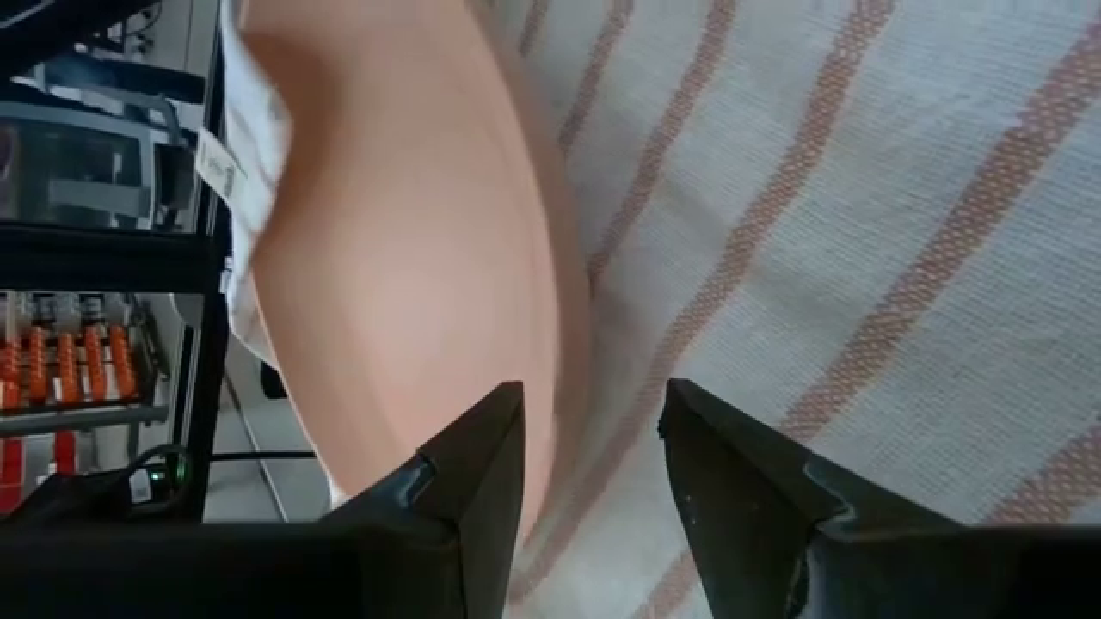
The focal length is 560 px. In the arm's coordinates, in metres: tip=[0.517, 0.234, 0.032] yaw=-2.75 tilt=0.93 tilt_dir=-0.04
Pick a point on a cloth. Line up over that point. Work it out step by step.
Cloth: pixel (826, 207)
Going straight down, the gripper lands at: (698, 384)
Gap right in the image: about 0.027 m
Gap up in the image: about 0.037 m
Image right, in the arm's axes = (cos(yaw), sin(yaw)) = (cos(-2.75), sin(-2.75)) = (-0.924, -0.382)
Image up, in the arm's axes = (-sin(yaw), cos(yaw)) = (0.382, -0.924)
Move = gap right * image right + gap up * image up = 0.027 * (-0.924, -0.382) + 0.037 * (0.382, -0.924) = (-0.011, -0.045) m
New position = tip + move = (0.517, 0.234) + (-0.011, -0.045) = (0.506, 0.189) m
Distance to move = sqrt((-0.011)^2 + (-0.045)^2) = 0.046 m
Lined up before moving (within 0.02 m)? 0.046 >= 0.02, so no
